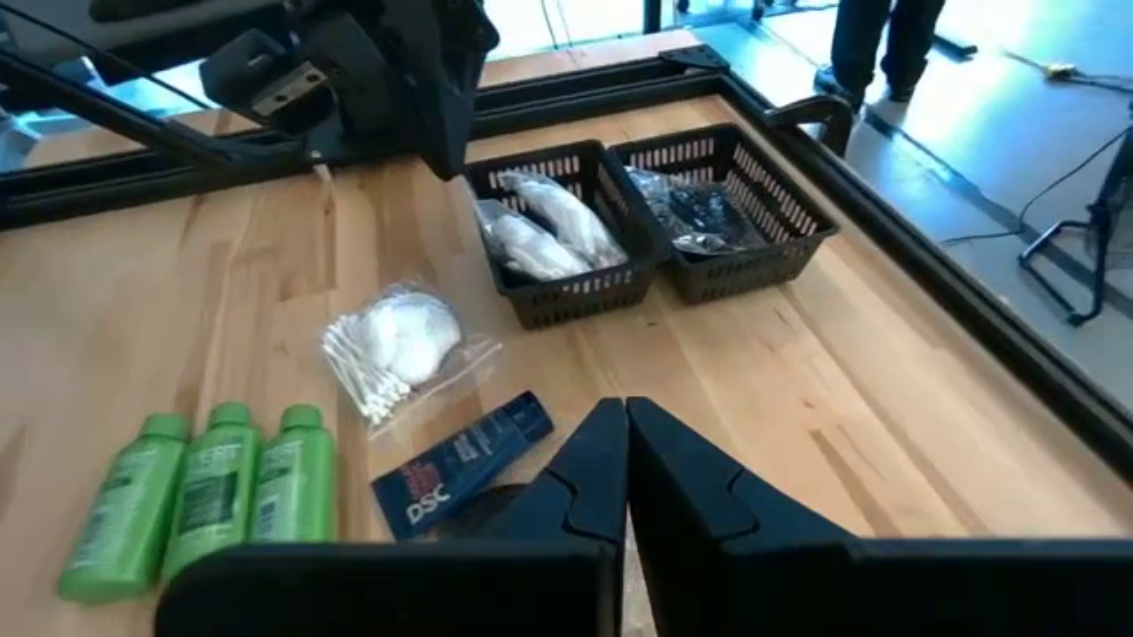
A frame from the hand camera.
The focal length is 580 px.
The white packet located at column 402, row 351 is roughly 8 cm across.
From the image, the width of the dark blue tube located at column 422, row 489 is estimated at 3 cm.
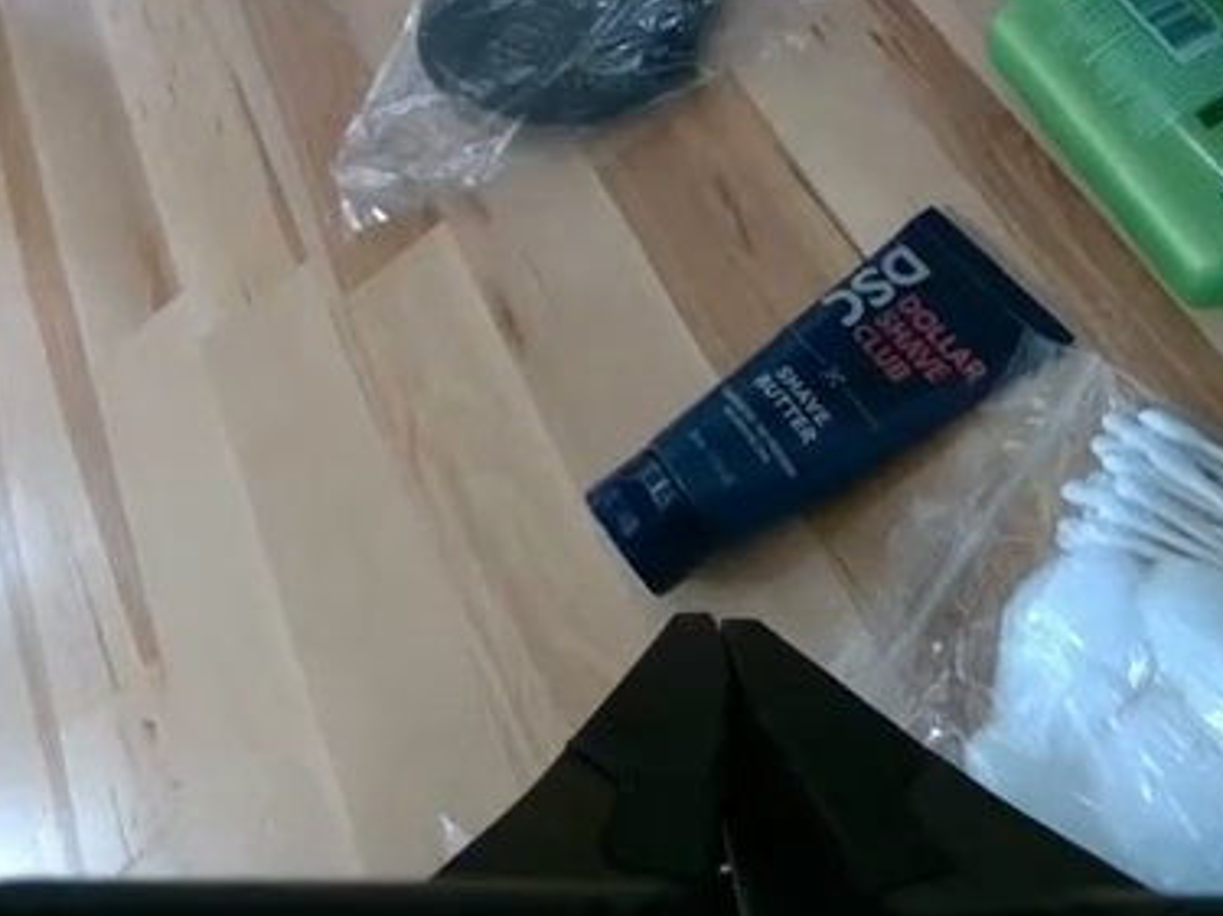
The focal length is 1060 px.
The blue tube located at column 918, row 340 is roughly 3 cm across.
